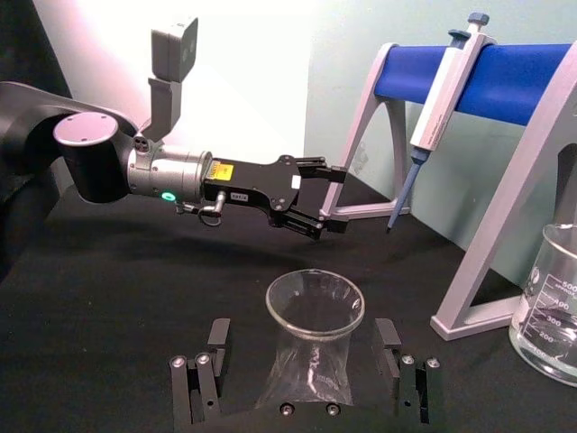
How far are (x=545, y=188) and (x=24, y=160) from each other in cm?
56.7

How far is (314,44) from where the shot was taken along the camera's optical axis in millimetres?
976

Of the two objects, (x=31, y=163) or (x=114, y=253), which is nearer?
(x=31, y=163)

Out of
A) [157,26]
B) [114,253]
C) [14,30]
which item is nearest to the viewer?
[157,26]

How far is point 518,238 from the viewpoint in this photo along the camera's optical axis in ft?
1.440

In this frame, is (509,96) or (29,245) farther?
(29,245)

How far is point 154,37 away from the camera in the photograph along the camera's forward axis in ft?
0.846

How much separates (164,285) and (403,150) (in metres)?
0.420

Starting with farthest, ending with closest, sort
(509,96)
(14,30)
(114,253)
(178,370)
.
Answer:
(14,30) > (114,253) > (509,96) > (178,370)

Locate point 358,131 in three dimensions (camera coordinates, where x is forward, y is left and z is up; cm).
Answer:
(53.6, -10.9, 12.9)

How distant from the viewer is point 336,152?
2.978ft

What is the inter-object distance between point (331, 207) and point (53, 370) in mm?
416

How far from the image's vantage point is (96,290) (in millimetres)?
395

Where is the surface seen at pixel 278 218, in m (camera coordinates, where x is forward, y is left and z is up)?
(0.348, 0.008, -0.002)

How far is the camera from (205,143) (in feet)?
3.476

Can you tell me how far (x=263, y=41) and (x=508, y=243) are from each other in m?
0.809

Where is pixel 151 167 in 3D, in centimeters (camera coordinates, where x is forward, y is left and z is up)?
(35.1, 13.3, 4.9)

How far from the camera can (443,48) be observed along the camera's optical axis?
40.6 centimetres

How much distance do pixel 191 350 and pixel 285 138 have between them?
2.861ft

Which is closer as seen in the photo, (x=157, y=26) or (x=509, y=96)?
(x=157, y=26)

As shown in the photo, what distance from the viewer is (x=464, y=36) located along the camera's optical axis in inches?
13.49

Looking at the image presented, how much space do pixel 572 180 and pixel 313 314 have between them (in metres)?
0.293

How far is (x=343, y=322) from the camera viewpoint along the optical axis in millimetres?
176
